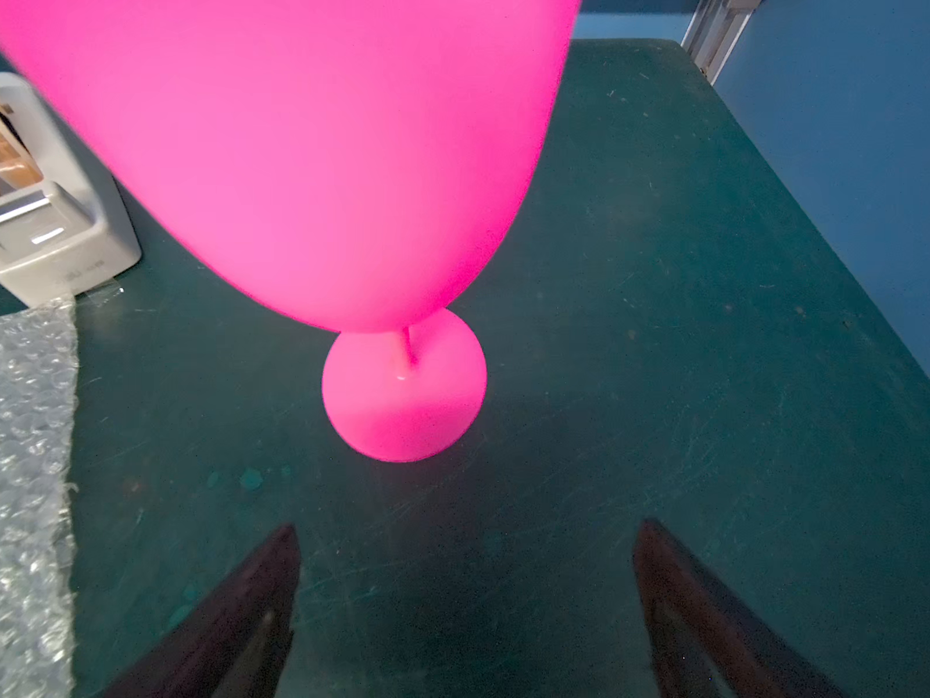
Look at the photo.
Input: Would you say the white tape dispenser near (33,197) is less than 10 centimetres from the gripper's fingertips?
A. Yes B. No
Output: B.
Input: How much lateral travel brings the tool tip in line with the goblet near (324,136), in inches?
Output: Left 0.7 inches
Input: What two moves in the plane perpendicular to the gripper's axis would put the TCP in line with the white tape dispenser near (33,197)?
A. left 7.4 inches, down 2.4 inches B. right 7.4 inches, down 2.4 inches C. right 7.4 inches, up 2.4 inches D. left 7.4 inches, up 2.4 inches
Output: D.
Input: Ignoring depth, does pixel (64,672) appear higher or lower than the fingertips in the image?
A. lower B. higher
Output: A.
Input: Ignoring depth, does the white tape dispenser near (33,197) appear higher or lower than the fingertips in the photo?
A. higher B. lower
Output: A.
